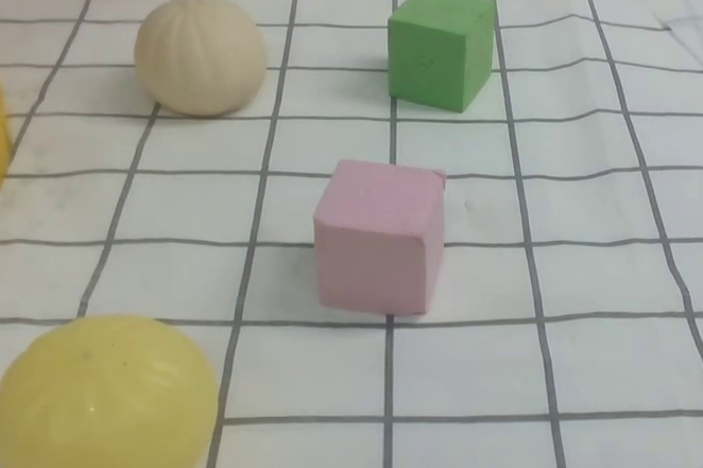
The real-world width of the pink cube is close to 4.0 cm.
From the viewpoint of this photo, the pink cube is 29.6 cm away.
